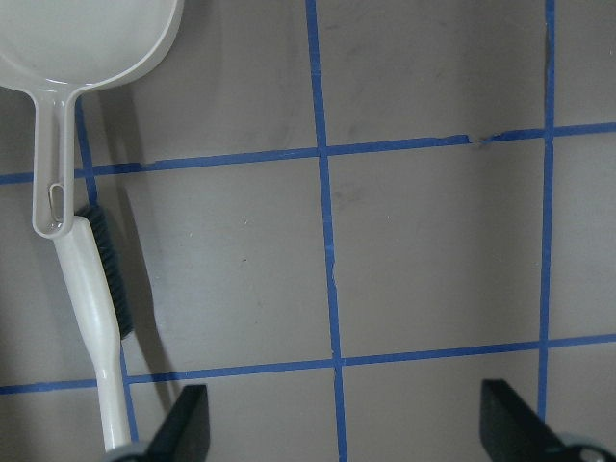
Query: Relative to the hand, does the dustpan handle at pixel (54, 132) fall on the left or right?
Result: left
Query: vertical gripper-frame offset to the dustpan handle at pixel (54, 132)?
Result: up by 12.2 centimeters
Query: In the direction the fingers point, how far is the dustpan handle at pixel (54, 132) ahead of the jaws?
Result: 25.1 centimeters
